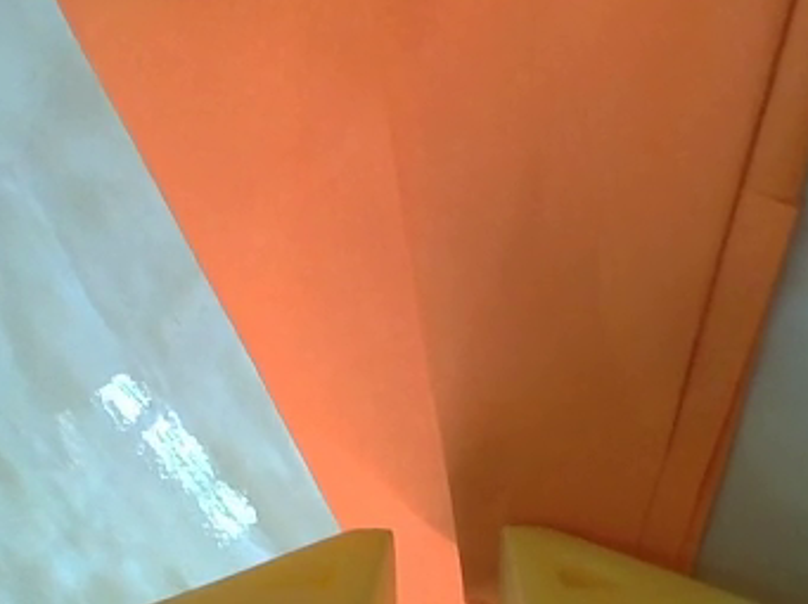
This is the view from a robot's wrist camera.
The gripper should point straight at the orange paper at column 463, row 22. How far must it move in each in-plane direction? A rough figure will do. Right 0 inches; up 2 inches
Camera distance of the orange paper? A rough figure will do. 3 inches
